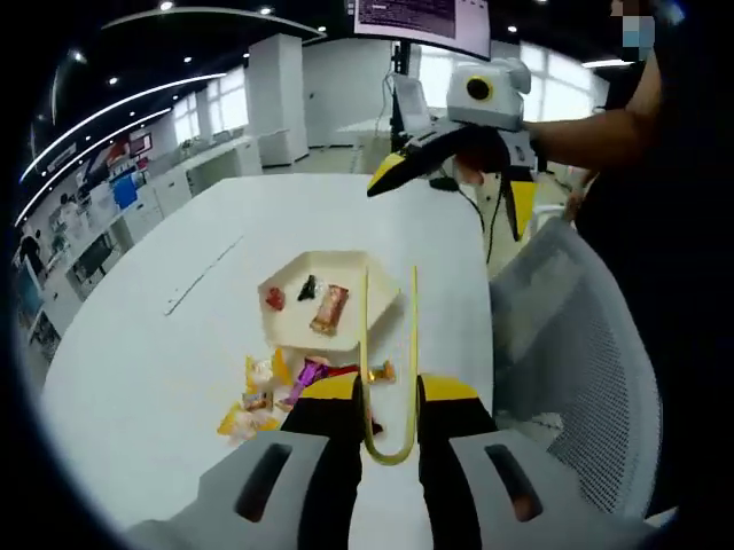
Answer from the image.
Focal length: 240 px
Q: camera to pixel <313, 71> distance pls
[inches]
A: About 133.5 in
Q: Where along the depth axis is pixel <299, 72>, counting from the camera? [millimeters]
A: About 3121 mm
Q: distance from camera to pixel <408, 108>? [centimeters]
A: About 77.3 cm
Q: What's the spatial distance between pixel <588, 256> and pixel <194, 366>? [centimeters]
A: About 57.9 cm
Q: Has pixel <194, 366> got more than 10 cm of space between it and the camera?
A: Yes
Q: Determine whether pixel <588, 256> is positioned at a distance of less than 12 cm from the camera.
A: No
